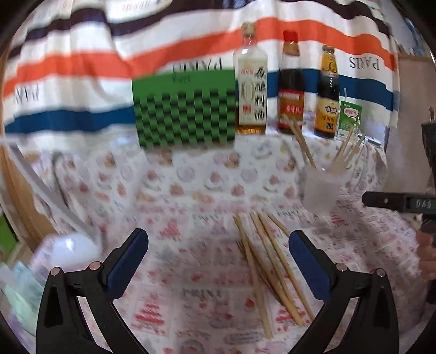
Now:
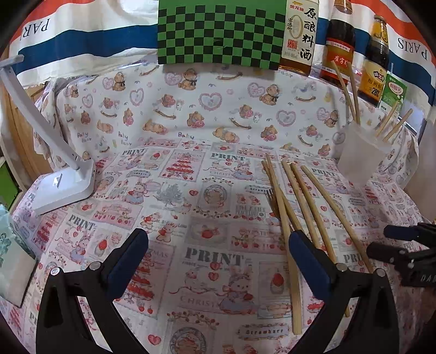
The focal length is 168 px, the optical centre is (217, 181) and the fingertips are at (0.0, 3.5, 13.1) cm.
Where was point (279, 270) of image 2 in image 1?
[250, 297]
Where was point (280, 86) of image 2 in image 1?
[240, 151]
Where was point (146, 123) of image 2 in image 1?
[137, 194]
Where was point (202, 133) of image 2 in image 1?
[183, 199]
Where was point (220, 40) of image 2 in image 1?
[185, 124]
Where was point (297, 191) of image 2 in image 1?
[263, 236]
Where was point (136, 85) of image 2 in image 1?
[124, 164]
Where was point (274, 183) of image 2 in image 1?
[242, 234]
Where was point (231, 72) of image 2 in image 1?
[198, 148]
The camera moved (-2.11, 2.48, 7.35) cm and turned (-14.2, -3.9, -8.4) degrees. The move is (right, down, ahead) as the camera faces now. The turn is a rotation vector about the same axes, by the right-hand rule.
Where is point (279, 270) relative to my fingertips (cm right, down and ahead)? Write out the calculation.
In image 1: (250, 297)
Lens distortion: too large to triangulate
Estimated depth ≈ 13.2 cm
Right of the camera ≈ 5.8 cm
Down from the camera ≈ 8.2 cm
From the fingertips = (right, down, depth) − fingertips = (5.8, 8.2, 13.2) − (0.0, 3.5, 13.1) = (5.8, 4.7, 0.1) cm
Would the fingertips close on that exact spot? no
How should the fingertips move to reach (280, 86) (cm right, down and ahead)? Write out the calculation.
In image 1: (240, 151)
Lens distortion: too large to triangulate
Estimated depth ≈ 22.0 cm
Right of the camera ≈ 10.1 cm
Down from the camera ≈ -15.1 cm
From the fingertips = (right, down, depth) − fingertips = (10.1, -15.1, 22.0) − (0.0, 3.5, 13.1) = (10.1, -18.6, 8.9) cm
Would the fingertips close on that exact spot? no
